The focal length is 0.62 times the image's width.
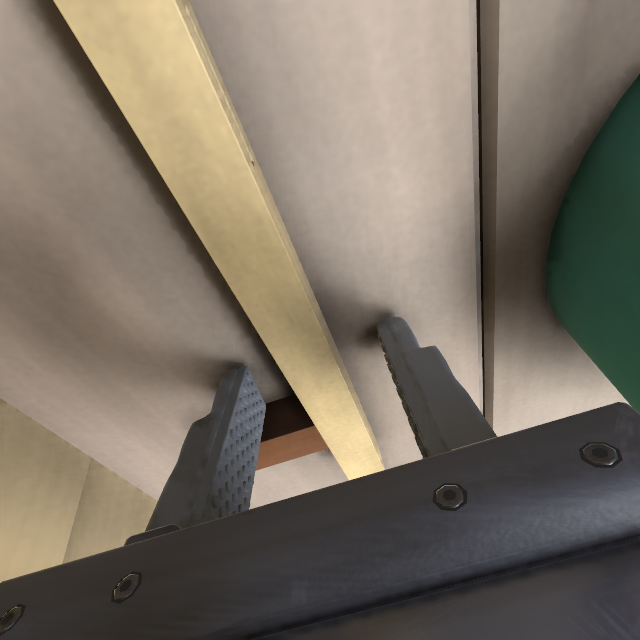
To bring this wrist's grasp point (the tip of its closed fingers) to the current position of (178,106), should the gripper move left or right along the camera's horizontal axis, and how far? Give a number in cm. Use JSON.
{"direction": "left", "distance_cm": 2.6}

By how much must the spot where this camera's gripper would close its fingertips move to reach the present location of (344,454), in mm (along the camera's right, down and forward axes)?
(11, 42, 23)

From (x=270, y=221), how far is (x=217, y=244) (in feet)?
0.047

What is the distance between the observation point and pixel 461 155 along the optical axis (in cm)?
11.2

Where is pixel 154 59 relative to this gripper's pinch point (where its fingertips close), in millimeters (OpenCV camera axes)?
(-29, -64, -83)

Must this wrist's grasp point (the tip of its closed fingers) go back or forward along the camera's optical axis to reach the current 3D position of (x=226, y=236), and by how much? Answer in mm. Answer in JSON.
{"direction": "back", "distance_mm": 58}

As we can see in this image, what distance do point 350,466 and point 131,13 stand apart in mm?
174

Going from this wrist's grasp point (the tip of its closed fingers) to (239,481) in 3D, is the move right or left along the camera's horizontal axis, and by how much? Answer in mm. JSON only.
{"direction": "left", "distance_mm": 22}

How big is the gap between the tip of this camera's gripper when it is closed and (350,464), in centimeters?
5.9

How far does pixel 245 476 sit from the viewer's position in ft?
0.389

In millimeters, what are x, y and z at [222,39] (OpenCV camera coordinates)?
(-21, -60, 86)

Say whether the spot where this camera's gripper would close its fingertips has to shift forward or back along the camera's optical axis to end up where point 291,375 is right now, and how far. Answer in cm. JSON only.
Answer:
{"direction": "back", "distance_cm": 1.9}

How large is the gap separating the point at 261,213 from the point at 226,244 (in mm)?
12

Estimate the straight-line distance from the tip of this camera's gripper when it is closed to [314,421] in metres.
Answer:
0.022

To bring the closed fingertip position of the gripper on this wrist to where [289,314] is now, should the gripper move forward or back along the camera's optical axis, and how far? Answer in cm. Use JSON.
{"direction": "back", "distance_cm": 3.8}

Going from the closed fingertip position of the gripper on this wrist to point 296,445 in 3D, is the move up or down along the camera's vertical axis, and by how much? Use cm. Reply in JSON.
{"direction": "down", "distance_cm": 3.4}

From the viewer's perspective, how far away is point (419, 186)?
117 millimetres

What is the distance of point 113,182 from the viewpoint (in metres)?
0.102

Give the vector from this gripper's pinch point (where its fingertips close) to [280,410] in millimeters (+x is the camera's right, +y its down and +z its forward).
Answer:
(-16, 20, 14)

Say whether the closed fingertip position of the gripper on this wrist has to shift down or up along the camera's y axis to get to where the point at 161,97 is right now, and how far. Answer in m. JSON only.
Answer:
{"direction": "up", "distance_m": 0.059}
